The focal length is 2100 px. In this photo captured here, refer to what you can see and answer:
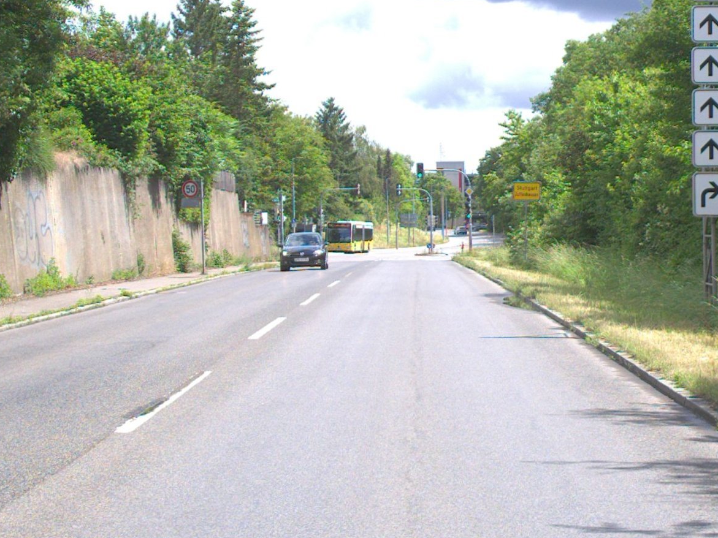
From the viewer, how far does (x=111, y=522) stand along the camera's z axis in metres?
10.8

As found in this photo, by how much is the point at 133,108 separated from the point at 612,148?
631 inches

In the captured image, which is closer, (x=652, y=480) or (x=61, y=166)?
(x=652, y=480)

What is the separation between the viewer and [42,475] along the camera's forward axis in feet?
42.3

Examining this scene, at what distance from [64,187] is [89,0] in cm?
864

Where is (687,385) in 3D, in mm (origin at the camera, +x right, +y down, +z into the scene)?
(2978, 1050, 18999)

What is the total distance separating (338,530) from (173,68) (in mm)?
62699

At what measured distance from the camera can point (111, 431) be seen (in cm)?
1549

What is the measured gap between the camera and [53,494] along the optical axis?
468 inches

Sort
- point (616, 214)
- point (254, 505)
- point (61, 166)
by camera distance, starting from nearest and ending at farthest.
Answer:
point (254, 505), point (61, 166), point (616, 214)

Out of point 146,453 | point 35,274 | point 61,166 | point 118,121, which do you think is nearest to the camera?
point 146,453

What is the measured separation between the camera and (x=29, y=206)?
45.8 m

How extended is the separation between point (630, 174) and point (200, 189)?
47.9 ft

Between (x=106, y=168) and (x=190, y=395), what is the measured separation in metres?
37.6

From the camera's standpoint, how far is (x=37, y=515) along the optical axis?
11.1 m

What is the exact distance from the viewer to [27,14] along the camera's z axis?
43224 mm

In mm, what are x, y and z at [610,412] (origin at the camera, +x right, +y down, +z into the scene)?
(2048, 1165, 17082)

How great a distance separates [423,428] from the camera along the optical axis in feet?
51.1

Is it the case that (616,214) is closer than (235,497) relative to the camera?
No

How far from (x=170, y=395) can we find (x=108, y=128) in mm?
45244

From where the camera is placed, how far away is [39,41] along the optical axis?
41646mm

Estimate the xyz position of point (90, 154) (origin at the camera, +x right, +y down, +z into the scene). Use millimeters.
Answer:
(-6988, -2970, 55031)

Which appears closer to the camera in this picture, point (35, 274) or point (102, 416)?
point (102, 416)
